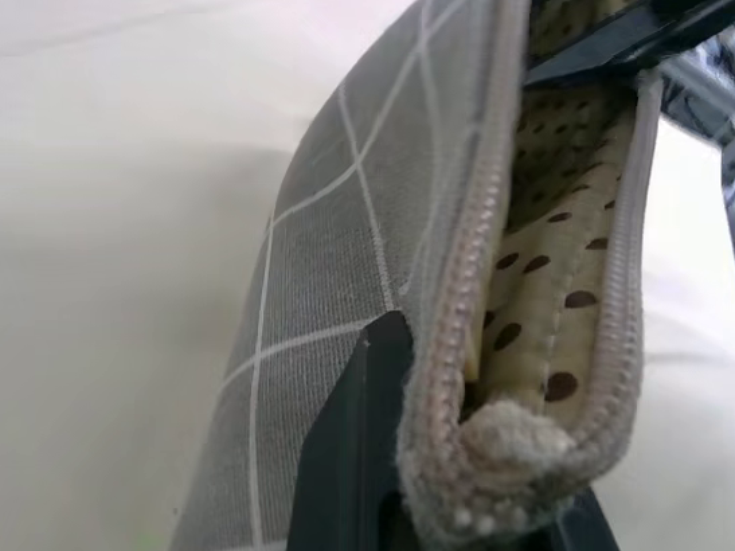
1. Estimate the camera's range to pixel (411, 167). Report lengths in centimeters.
10.8 cm
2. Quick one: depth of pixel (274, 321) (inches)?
4.8 in
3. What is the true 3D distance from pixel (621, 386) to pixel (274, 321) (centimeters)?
8.0 cm
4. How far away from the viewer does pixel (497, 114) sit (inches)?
3.0 in
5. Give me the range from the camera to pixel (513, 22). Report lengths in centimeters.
8.7 cm
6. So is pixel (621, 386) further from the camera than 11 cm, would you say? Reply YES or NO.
NO
